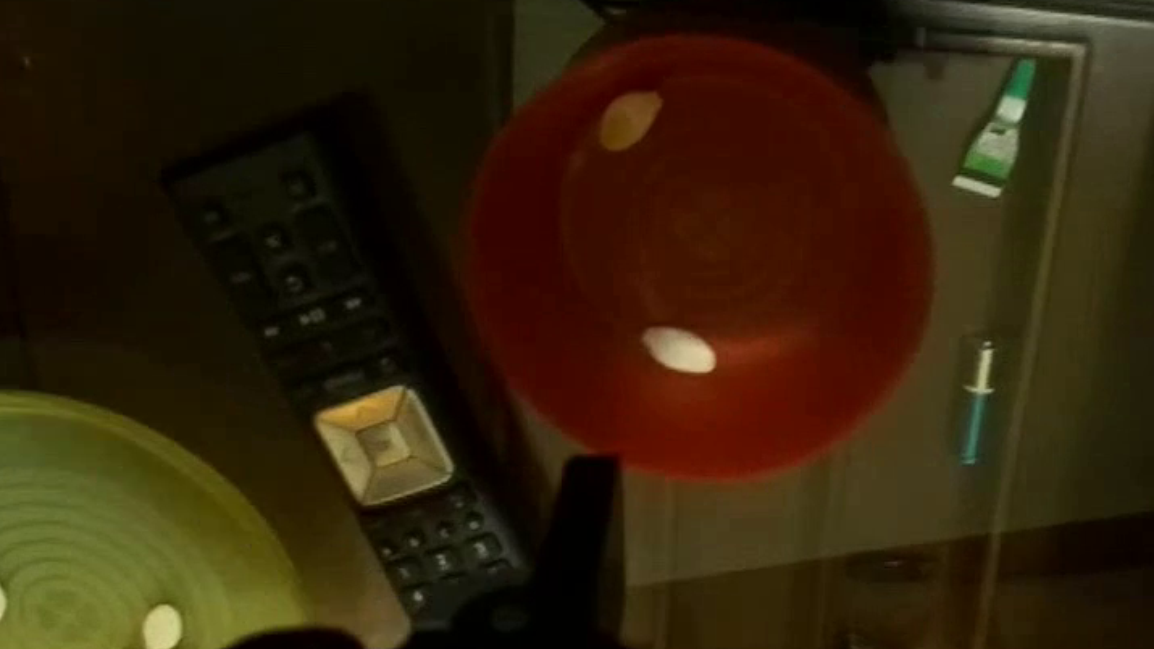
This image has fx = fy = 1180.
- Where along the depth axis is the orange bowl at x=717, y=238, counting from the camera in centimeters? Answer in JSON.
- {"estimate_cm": 33.8}
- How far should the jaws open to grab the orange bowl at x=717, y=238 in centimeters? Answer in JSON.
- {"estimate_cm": 12.0}
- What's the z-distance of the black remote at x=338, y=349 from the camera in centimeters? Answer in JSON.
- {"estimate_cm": 33.6}
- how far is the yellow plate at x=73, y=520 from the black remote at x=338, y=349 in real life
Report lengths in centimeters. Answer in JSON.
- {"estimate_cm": 13.2}
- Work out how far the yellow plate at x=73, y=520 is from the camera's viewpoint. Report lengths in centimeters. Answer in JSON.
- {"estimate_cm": 39.1}
